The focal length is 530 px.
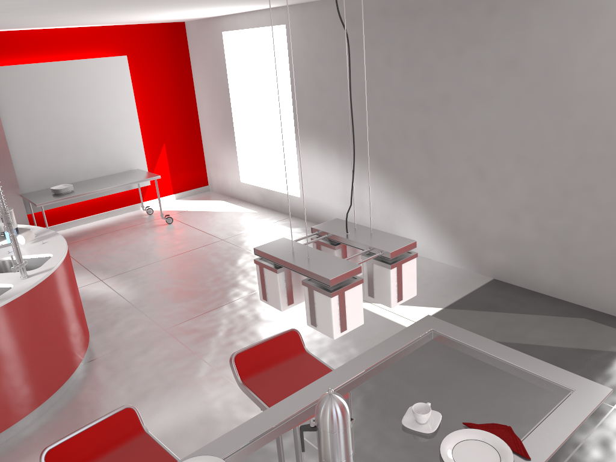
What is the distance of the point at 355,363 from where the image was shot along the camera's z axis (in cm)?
214

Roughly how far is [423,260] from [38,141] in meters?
4.94

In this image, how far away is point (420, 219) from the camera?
5.45 meters

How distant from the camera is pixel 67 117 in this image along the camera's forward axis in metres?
6.86

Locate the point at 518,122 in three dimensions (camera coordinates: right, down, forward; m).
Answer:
(1.72, -0.89, 4.36)

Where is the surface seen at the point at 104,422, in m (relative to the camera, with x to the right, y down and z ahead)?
(-0.82, 0.78, 2.17)

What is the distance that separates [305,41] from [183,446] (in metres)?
4.51

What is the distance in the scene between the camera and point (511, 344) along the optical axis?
3934 millimetres

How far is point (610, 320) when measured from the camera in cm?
413

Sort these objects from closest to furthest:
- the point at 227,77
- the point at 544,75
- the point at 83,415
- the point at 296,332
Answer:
the point at 296,332 → the point at 83,415 → the point at 544,75 → the point at 227,77

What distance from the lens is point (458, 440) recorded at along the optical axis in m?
1.69

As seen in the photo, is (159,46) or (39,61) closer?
(39,61)

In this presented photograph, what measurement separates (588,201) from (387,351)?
2.74 meters

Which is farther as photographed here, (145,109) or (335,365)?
(145,109)

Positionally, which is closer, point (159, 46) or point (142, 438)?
point (142, 438)

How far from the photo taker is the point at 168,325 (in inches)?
181

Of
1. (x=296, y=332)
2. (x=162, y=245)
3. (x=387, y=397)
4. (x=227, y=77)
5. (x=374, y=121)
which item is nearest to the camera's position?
(x=387, y=397)

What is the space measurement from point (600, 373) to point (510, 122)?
6.75 ft

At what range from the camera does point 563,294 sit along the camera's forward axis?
4.47 metres

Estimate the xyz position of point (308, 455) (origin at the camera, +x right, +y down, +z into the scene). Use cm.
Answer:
(0, 71, 168)

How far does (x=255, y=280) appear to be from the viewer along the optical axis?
533 cm

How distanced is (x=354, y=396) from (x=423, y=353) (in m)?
0.39

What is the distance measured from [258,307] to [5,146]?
3.97 m
